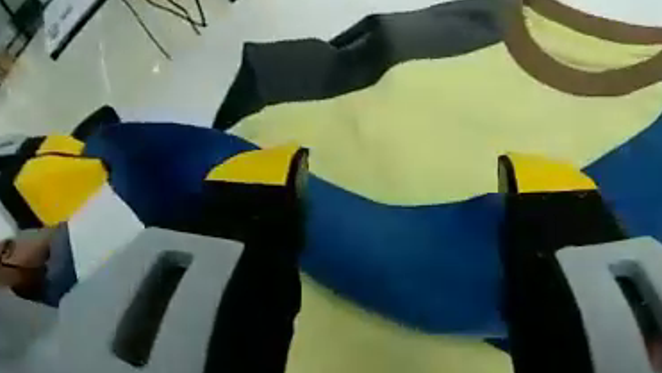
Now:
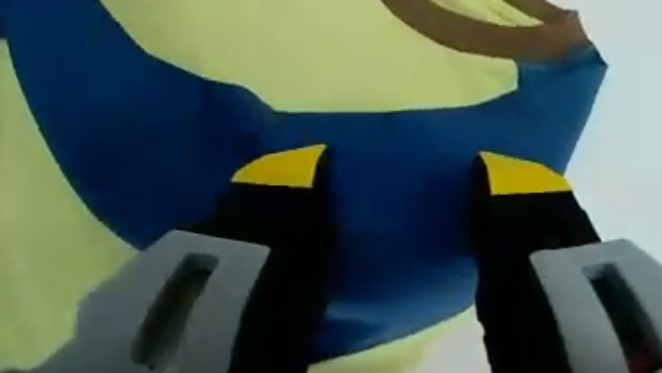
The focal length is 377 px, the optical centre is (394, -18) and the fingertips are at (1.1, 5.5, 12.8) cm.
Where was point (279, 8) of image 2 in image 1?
[482, 129]
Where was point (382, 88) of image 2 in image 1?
[587, 146]
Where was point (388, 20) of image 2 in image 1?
[568, 100]
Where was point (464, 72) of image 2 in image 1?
[635, 106]
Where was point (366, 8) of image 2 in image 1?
[546, 98]
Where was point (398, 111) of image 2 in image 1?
[606, 155]
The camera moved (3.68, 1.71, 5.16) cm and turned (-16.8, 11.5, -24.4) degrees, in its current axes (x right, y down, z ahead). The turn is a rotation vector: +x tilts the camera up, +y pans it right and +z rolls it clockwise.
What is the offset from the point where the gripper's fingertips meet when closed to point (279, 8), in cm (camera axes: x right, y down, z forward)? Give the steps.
Same point in image 1: (482, 129)
Lens distortion: too large to triangulate
Estimated depth ≈ 17.1 cm
Right of the camera ≈ -5.4 cm
Down from the camera ≈ 1.2 cm
From the fingertips = (right, down, depth) − fingertips = (-5.4, 1.2, 17.1) − (1.1, 5.5, 12.8) = (-6.5, -4.3, 4.3) cm
Would closing now pinch that exact spot? no
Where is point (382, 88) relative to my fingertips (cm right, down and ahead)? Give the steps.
Same point in image 1: (587, 146)
Lens distortion: too large to triangulate
Estimated depth ≈ 15.1 cm
Right of the camera ≈ -0.5 cm
Down from the camera ≈ 4.4 cm
From the fingertips = (right, down, depth) − fingertips = (-0.5, 4.4, 15.1) − (1.1, 5.5, 12.8) = (-1.6, -1.1, 2.3) cm
Would closing now pinch that exact spot? no
